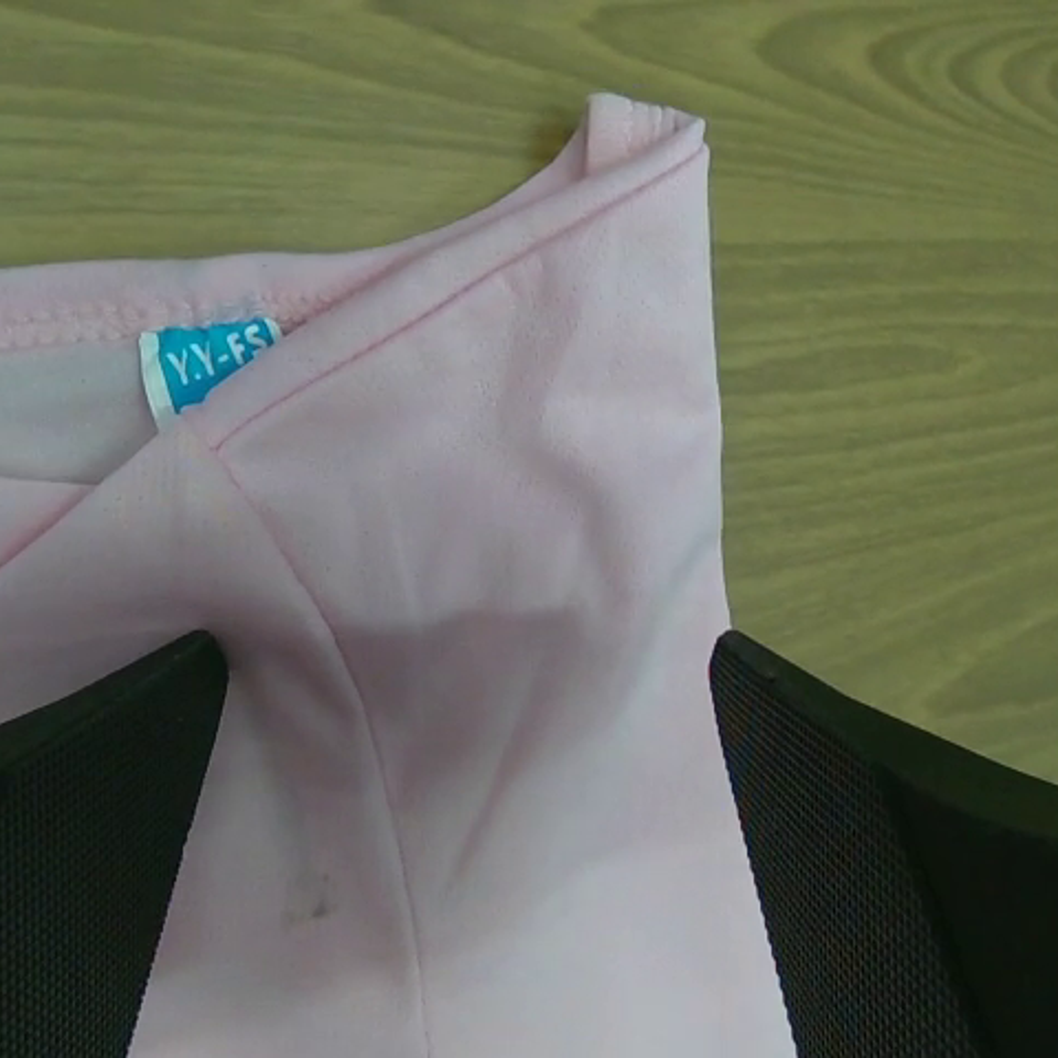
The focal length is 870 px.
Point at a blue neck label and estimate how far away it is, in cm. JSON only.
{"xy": [186, 362], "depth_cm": 14.0}
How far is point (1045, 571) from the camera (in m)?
0.26
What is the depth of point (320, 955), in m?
0.16
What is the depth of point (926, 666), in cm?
23.9
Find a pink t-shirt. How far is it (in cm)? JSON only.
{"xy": [435, 519], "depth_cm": 15.9}
